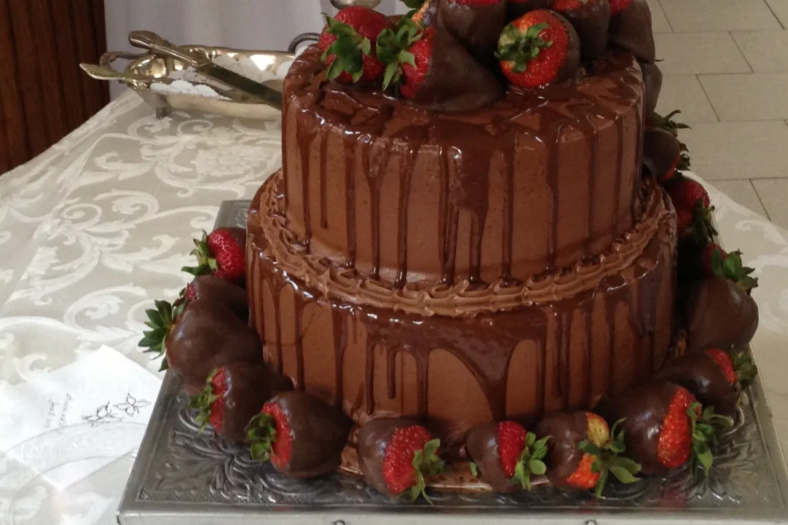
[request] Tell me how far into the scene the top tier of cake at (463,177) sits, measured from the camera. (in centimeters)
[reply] 90.5cm
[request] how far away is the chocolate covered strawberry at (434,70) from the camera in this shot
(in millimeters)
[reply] 903mm
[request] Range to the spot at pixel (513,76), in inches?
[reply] 37.0in
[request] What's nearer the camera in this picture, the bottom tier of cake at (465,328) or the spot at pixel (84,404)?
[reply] the bottom tier of cake at (465,328)
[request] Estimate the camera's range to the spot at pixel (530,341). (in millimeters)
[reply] 936mm
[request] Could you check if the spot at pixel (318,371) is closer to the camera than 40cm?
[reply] no
